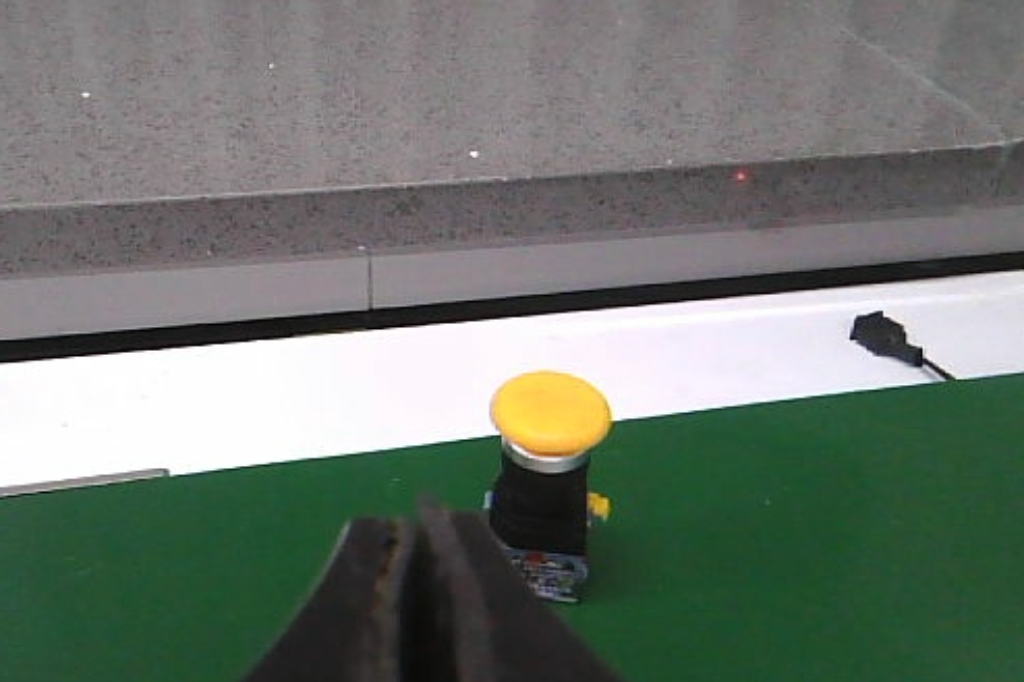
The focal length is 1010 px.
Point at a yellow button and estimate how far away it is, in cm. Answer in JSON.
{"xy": [546, 413], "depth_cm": 30.3}
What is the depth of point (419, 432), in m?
0.53
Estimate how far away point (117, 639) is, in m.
0.34
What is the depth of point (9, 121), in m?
0.62
